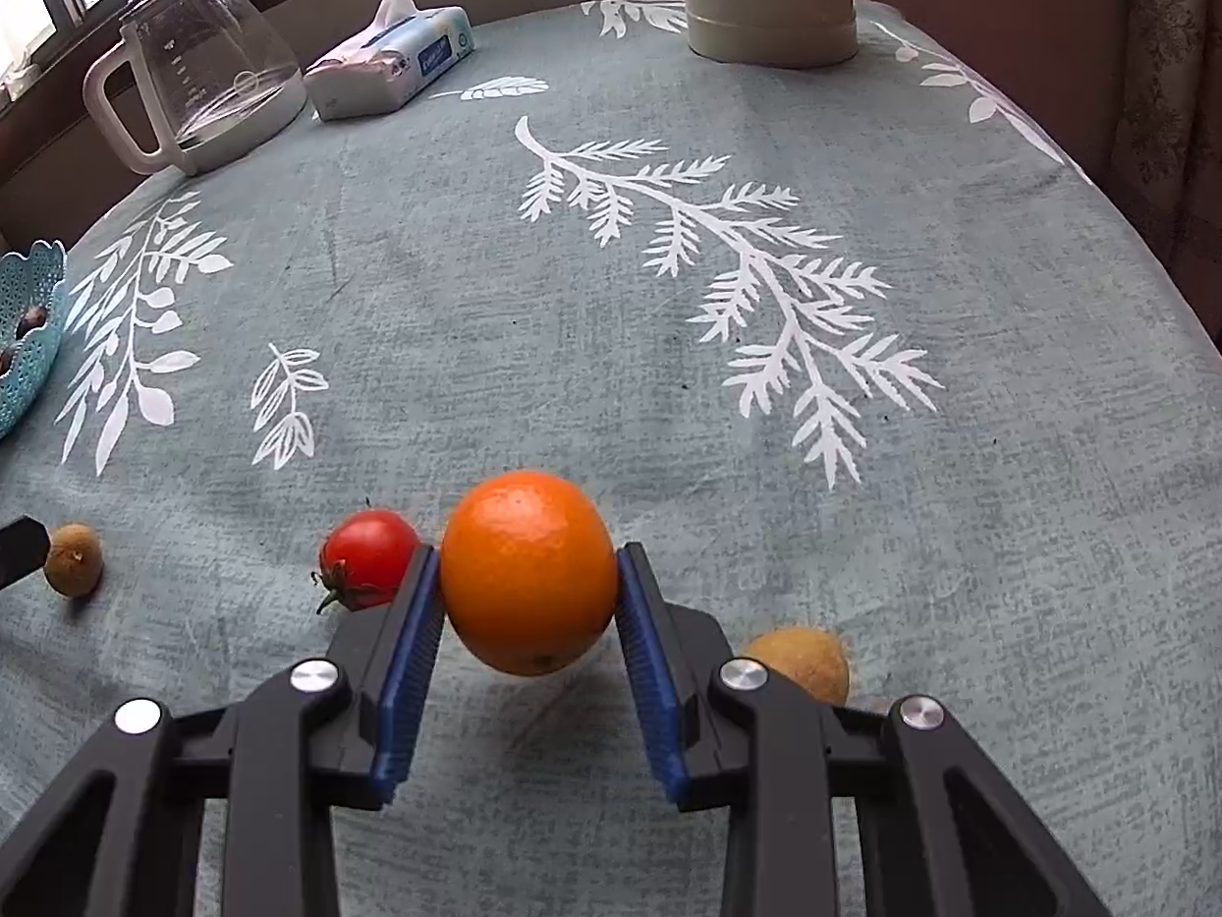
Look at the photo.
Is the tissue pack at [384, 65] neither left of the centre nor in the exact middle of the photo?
No.
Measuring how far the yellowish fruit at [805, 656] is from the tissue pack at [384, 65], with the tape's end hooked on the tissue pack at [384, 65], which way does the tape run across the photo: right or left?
Right.
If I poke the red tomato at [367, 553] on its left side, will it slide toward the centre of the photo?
Yes.
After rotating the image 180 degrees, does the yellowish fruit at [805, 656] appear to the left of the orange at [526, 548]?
Yes.
